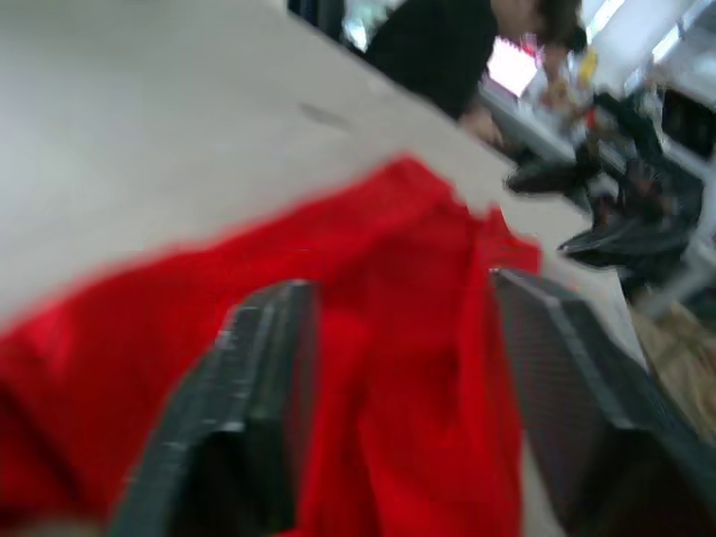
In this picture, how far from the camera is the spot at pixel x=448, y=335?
23.5 centimetres.
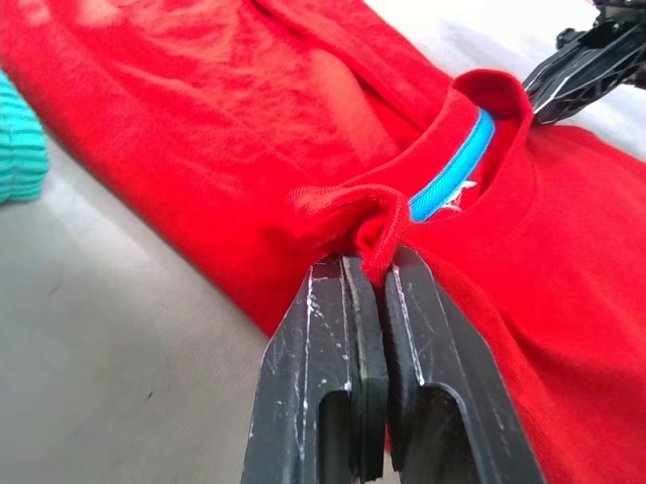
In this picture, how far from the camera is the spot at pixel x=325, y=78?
17.7 centimetres.
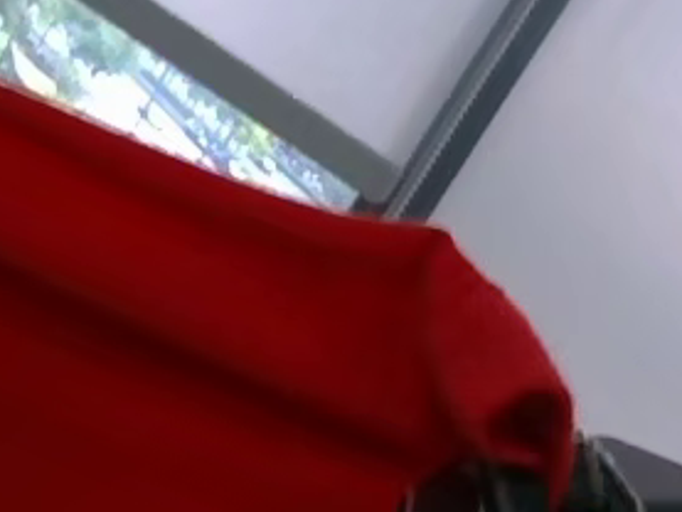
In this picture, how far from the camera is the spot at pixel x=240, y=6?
74.5 centimetres.
